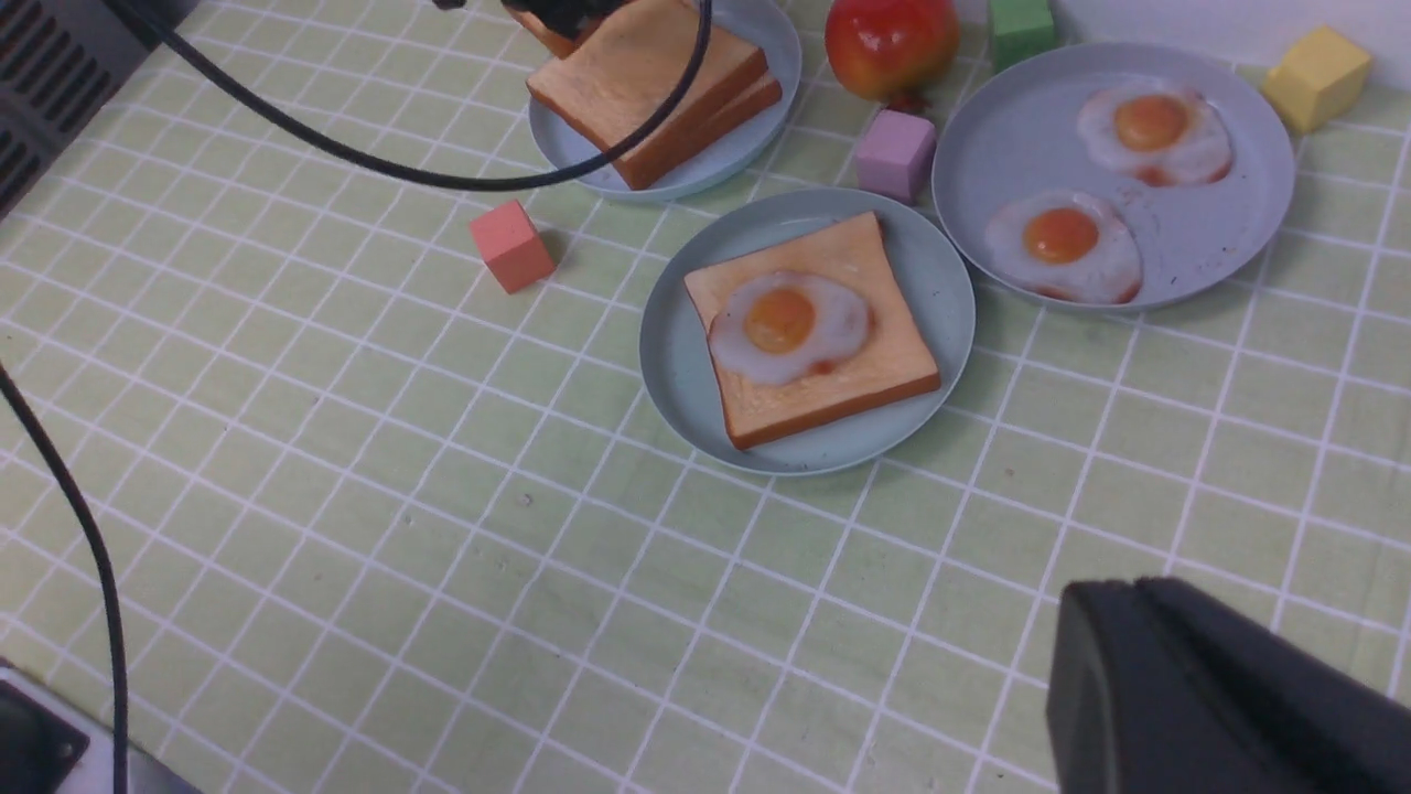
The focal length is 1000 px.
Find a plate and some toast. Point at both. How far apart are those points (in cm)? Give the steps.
Plate: at (830, 448), depth ~ 53.2 cm
Toast: at (889, 373), depth ~ 52.4 cm
Offset in the image plane ~ 5.0 cm
Depth offset = 53.2 - 52.4 = 0.8 cm
Total distance = sqrt(offset in the image plane**2 + depth offset**2) = sqrt(5.0**2 + 0.8**2) = 5.1 cm
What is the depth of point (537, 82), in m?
0.680
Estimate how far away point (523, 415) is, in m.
0.595
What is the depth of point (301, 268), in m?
0.703
